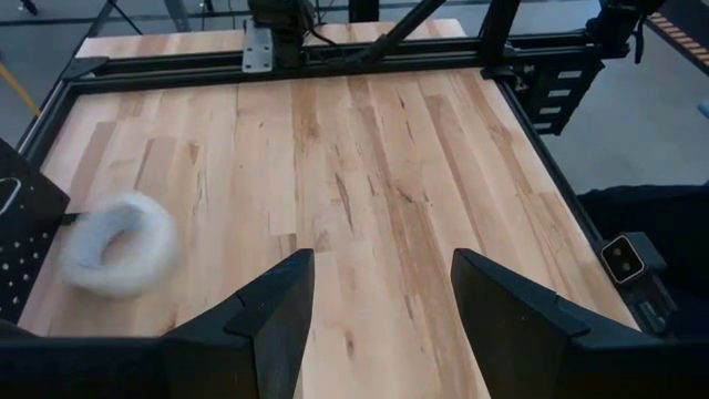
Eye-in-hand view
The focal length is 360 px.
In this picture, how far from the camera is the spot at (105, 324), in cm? 37.8 cm
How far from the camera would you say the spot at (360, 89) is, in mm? 624 mm
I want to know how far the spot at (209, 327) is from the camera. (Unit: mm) 61 mm
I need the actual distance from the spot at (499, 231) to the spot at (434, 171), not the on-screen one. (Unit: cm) 12.2 cm
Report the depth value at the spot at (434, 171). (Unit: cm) 51.4 cm
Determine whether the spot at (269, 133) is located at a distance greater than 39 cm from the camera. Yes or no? yes
